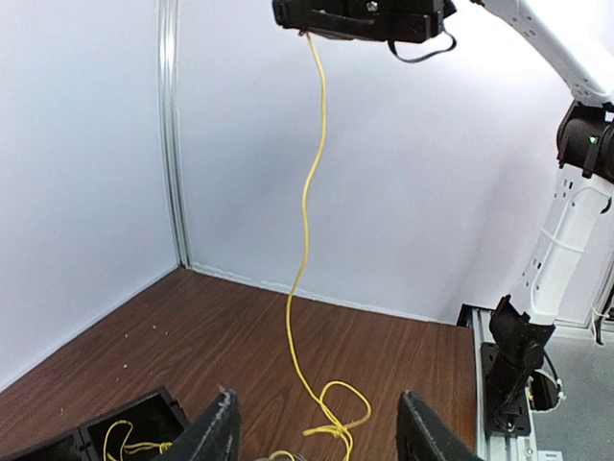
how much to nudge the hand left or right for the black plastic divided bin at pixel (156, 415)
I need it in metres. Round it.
Left 0.19 m
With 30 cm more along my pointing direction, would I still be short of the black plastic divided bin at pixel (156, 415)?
No
